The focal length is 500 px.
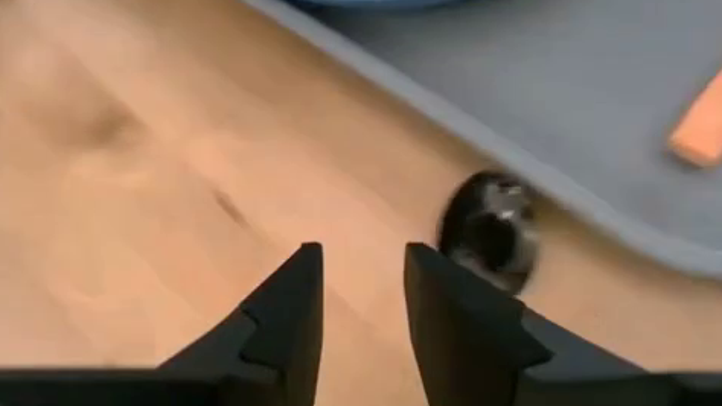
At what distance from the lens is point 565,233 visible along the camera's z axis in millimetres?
213

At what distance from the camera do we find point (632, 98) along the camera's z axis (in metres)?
0.23

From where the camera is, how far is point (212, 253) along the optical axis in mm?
234

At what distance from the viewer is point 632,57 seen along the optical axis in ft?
0.76

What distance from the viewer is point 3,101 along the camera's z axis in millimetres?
286

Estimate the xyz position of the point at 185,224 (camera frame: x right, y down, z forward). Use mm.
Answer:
(-87, 11, 241)

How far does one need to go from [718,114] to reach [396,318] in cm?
15.2

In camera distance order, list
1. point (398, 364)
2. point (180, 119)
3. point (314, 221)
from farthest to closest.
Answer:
point (180, 119) → point (314, 221) → point (398, 364)

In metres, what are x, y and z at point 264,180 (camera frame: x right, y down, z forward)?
(-0.048, -0.011, 0.242)

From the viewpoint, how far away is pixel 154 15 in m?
0.29

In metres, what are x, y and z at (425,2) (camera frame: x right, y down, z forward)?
(0.030, -0.093, 0.229)

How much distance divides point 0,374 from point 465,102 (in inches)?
8.74

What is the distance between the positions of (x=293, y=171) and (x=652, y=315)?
0.16 metres

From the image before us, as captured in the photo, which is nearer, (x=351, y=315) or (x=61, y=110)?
(x=351, y=315)

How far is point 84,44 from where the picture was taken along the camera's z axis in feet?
0.95

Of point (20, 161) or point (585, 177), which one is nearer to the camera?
point (585, 177)

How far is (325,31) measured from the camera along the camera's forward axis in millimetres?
235

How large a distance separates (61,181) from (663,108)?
299mm

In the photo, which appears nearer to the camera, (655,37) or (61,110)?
(655,37)

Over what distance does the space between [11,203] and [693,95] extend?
343 mm

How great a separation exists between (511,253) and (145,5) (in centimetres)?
25.3

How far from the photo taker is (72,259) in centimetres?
24.5

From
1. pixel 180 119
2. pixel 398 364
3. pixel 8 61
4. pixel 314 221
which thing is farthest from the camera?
pixel 8 61
